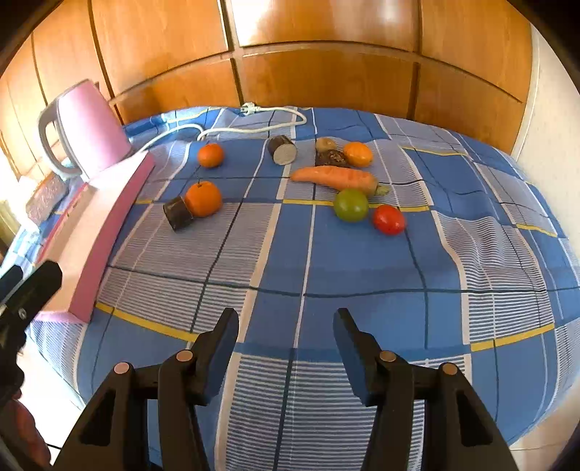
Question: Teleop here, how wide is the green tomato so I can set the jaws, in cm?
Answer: 3.2

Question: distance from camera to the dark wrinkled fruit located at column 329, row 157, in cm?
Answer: 24.4

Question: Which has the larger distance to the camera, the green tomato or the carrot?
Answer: carrot

